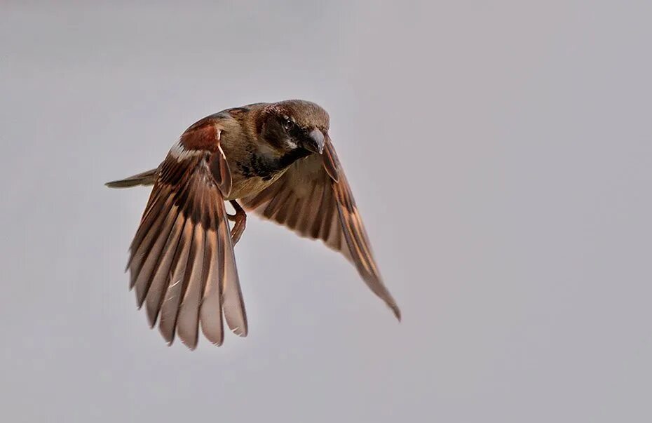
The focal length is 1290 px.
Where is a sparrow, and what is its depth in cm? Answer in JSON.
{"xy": [253, 182], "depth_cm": 56.7}
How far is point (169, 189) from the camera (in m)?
0.55
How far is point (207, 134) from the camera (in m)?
0.55
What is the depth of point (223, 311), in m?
0.47
